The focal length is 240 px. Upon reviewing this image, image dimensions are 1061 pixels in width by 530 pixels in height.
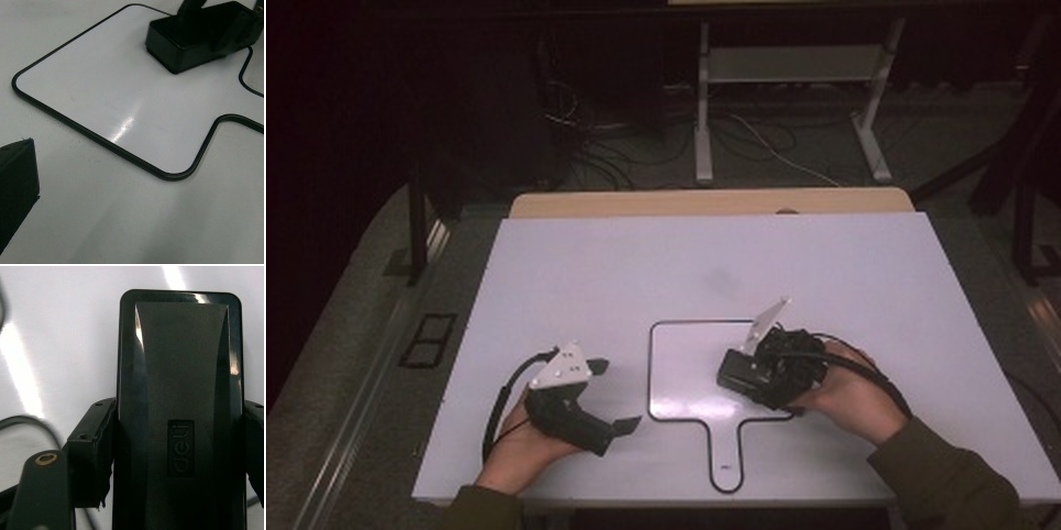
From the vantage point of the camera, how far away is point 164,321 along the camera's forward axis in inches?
3.20

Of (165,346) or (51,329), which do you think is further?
(51,329)

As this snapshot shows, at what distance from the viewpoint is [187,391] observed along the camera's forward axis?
7.6 cm

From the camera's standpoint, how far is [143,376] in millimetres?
79

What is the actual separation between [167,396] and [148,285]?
0.077m

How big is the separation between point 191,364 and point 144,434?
0.091ft

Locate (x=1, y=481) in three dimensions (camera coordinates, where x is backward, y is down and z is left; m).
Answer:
(-0.117, 0.040, 0.061)

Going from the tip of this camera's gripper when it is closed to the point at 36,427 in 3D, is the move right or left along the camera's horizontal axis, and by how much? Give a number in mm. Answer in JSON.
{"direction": "left", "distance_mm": 63}

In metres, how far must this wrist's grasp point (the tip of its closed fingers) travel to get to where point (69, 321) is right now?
0.068

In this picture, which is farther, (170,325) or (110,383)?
(110,383)

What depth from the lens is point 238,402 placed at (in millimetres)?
77

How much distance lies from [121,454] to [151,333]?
0.136 feet

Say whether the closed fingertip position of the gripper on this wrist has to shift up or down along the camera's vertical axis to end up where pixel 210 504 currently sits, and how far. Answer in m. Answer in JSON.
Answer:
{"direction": "down", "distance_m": 0.026}

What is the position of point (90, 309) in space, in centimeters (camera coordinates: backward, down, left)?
(-12.4, -4.5, 2.1)

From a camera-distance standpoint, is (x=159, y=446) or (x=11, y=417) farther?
(x=11, y=417)

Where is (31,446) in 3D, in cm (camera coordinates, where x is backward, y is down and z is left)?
(-11.8, 2.3, 4.8)

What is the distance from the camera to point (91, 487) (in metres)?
0.067

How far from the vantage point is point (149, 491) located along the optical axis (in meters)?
0.073

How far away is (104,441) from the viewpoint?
72 mm

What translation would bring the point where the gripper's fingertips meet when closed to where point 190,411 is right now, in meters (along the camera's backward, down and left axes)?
(0.036, -0.002, -0.001)

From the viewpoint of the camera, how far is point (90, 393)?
119mm

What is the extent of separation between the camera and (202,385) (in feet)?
0.252

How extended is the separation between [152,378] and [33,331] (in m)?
0.076

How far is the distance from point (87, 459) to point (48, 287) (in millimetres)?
99

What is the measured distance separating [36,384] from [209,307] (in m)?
0.086
